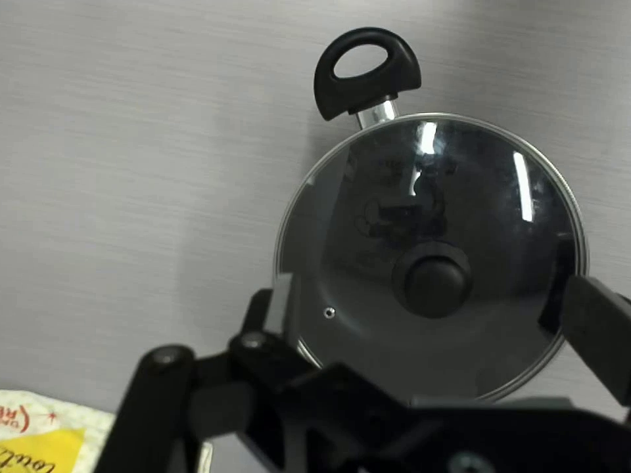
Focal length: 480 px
(1) Find the distance between the spot at pixel (445, 112) and the camera.
1) 29 cm
2) 119 cm
3) 47 cm
4) 75 cm
Solution: 3) 47 cm
(2) I want to know how far the spot at pixel (511, 298) is from the camera.
1) 83 cm
2) 18 cm
3) 38 cm
4) 180 cm
Solution: 3) 38 cm
(3) Relative to the camera, is the spot at pixel (64, 399) nearer than the spot at pixel (557, 238)?
1) Yes
2) No
Solution: 2) No
(4) Which object, the spot at pixel (576, 371) or the spot at pixel (190, 423), has more distance to the camera?
1) the spot at pixel (190, 423)
2) the spot at pixel (576, 371)
Solution: 2) the spot at pixel (576, 371)
(5) I want to know how far the spot at pixel (445, 112) is from the spot at pixel (576, 371).
1) 31 cm
2) 20 cm
Solution: 1) 31 cm
(6) Depth of the spot at pixel (313, 219) from the viewer?
1) 84 cm
2) 19 cm
3) 179 cm
4) 40 cm
Solution: 4) 40 cm
(7) For the log: distance between the spot at pixel (190, 423) and the spot at pixel (313, 219)?
1) 30 cm
2) 52 cm
3) 17 cm
Solution: 1) 30 cm
